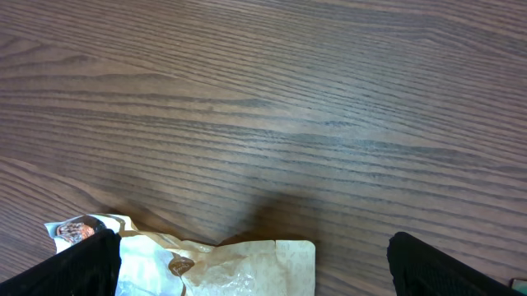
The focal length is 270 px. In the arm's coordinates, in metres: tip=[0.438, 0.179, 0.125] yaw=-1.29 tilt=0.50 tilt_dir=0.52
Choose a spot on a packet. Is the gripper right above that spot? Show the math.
Packet: pixel (170, 266)
Going straight down, the gripper lands at: (281, 196)
Gap right in the picture ≈ -0.084 m
Gap up in the picture ≈ -0.054 m
Picture right, in the arm's axes = (cos(yaw), sin(yaw)) = (cos(-1.29), sin(-1.29)) = (0.277, -0.961)
Picture up, in the arm's axes = (-sin(yaw), cos(yaw)) = (0.961, 0.277)
Move = gap right × picture right + gap up × picture up = -0.084 × (0.277, -0.961) + (-0.054) × (0.961, 0.277) = (-0.075, 0.066) m
Target = tip + move = (0.438, 0.179) + (-0.075, 0.066) = (0.363, 0.245) m
Distance to move = √((-0.075)² + 0.066²) = 0.100 m
Lined up (within 0.02 m)? 0.100 ≥ 0.02, so no
